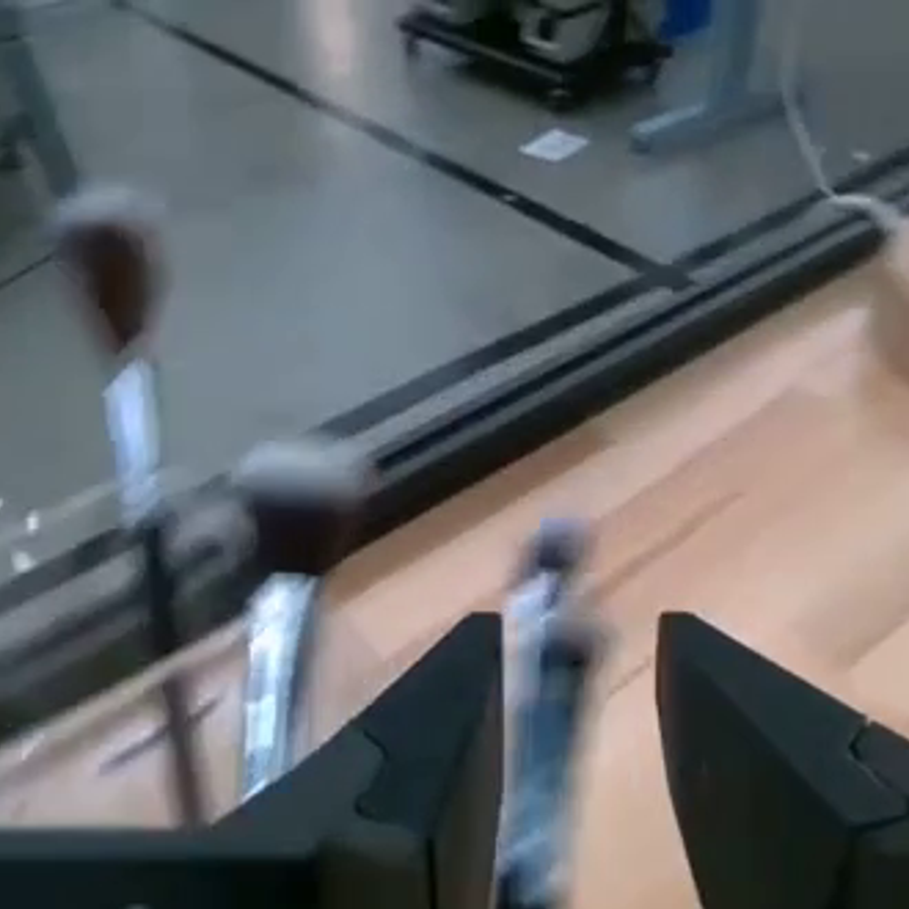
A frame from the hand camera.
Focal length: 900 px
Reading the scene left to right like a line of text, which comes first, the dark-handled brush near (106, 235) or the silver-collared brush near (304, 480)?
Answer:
The dark-handled brush
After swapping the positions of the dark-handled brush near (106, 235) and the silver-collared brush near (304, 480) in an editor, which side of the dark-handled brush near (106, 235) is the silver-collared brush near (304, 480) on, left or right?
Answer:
Left
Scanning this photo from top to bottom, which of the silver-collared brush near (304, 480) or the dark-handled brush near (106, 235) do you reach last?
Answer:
The silver-collared brush
